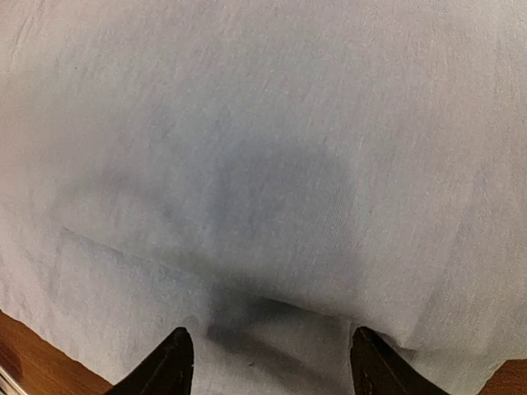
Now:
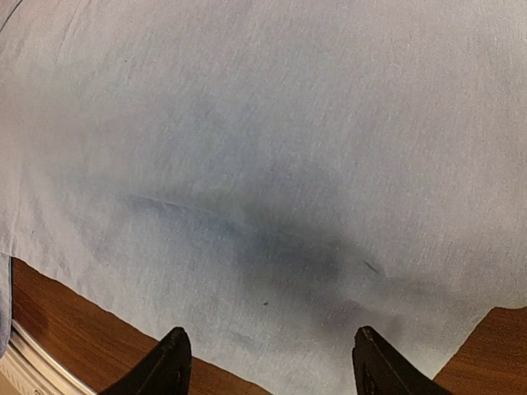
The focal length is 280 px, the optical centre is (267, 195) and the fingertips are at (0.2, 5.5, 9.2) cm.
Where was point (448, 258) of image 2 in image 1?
[478, 320]
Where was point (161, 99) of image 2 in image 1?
[111, 116]
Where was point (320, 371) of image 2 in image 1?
out of view
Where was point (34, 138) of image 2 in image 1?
out of view
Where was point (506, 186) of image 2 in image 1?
out of view
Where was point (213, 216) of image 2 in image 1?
[180, 268]
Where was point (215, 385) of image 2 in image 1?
out of view
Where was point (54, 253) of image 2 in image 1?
[15, 292]
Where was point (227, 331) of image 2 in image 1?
[208, 391]
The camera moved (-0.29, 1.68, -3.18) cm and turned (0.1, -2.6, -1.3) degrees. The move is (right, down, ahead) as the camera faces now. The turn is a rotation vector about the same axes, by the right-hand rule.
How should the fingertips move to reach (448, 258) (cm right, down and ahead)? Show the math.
Same point in image 1: (478, 320)
Lens distortion: too large to triangulate
Depth ≈ 11.7 cm
Right of the camera ≈ 9.0 cm
Down from the camera ≈ 3.1 cm
Offset = (right, down, depth) - fingertips = (9.0, 3.1, 11.7) - (0.2, 5.5, 9.2) = (8.8, -2.4, 2.5) cm
Between the fingers? no
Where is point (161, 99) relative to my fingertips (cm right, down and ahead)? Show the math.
Same point in image 1: (111, 116)
Lens distortion: too large to triangulate
Depth ≈ 14.0 cm
Right of the camera ≈ -5.8 cm
Down from the camera ≈ -5.3 cm
Offset = (right, down, depth) - fingertips = (-5.8, -5.3, 14.0) - (0.2, 5.5, 9.2) = (-6.0, -10.8, 4.8) cm
Between the fingers? no
